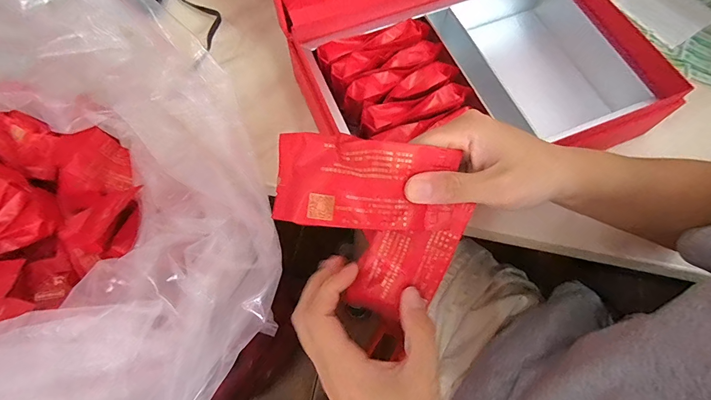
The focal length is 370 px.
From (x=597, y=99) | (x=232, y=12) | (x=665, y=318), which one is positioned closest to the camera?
(x=665, y=318)

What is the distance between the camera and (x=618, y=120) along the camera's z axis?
0.362m

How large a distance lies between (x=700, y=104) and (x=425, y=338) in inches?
20.37

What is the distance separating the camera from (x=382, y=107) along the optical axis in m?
0.378

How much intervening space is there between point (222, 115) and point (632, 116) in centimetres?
40.5

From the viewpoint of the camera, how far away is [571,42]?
1.517 feet

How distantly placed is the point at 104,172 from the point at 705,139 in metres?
0.709

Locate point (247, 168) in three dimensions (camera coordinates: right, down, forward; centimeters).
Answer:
(-10.0, -2.9, 33.8)

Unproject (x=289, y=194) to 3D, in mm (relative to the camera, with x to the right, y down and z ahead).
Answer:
(-41, -3, 227)

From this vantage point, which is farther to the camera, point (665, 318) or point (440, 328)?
point (440, 328)

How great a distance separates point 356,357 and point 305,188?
0.107 meters

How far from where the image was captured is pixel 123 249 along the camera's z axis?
0.358 m

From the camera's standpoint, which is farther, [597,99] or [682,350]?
[597,99]

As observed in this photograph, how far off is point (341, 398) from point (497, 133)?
0.628 feet

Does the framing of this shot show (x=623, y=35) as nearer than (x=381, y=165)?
No

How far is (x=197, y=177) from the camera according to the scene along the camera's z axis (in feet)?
1.076

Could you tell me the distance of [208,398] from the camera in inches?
9.90

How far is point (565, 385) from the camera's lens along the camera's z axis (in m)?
0.289

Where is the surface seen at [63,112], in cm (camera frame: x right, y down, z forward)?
(-27.1, -8.1, 34.0)

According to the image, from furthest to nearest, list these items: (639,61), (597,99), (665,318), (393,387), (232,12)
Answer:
1. (232,12)
2. (597,99)
3. (639,61)
4. (665,318)
5. (393,387)

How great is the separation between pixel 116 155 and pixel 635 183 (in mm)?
477

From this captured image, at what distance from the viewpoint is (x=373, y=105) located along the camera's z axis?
0.377 m

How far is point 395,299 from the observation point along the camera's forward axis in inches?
9.86
